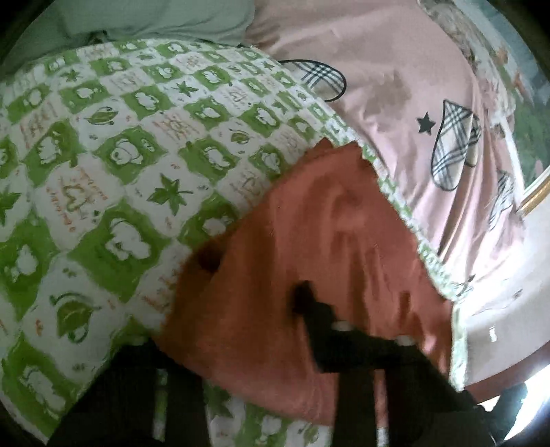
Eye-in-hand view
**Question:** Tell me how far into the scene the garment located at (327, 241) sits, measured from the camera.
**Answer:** 0.164 m

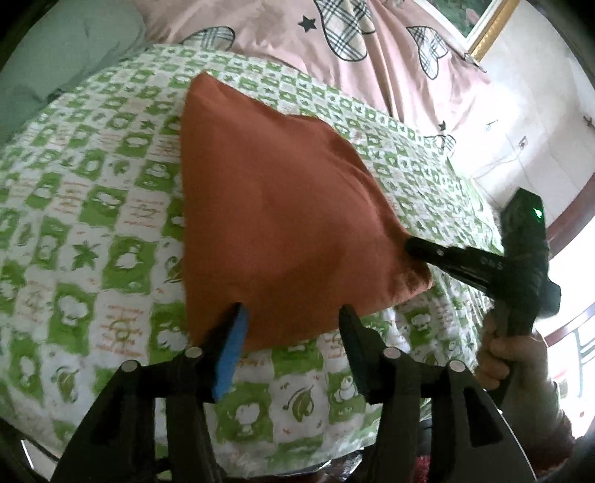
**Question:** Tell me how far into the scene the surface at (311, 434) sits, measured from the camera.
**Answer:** 0.125 m

